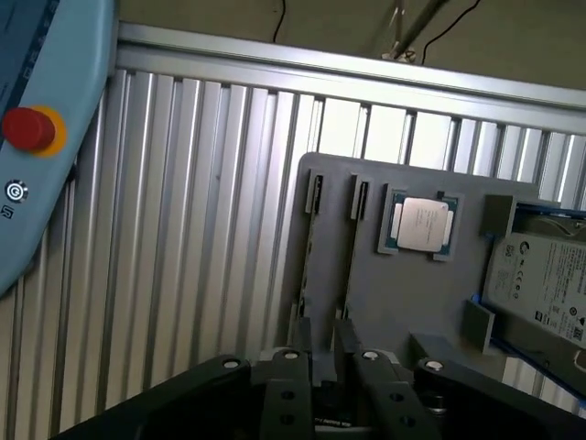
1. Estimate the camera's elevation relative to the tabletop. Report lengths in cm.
31.0
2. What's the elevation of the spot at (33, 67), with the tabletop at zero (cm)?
4.6
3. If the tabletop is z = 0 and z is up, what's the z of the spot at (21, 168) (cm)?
4.5
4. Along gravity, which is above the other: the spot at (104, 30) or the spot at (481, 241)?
spot at (104, 30)
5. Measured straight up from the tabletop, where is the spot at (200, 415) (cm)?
22.4
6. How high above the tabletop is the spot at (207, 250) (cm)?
0.0
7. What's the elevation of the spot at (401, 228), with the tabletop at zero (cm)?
1.6
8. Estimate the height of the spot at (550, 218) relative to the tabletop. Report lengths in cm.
6.4
